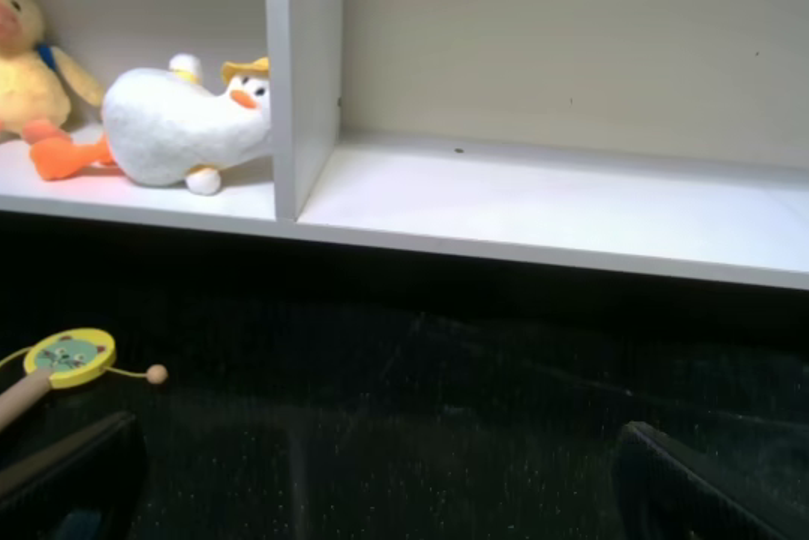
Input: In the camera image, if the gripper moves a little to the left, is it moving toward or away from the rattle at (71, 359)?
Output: toward
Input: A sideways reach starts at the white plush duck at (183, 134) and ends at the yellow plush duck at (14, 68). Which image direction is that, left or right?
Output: left
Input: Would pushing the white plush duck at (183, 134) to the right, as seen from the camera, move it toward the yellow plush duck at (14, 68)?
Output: no
